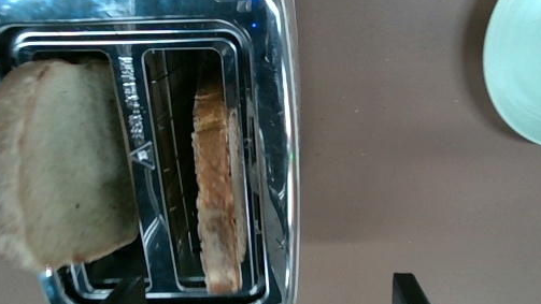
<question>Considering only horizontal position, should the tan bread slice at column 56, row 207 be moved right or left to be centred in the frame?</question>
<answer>Right.</answer>
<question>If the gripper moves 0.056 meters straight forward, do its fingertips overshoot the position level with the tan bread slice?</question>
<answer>Yes.</answer>
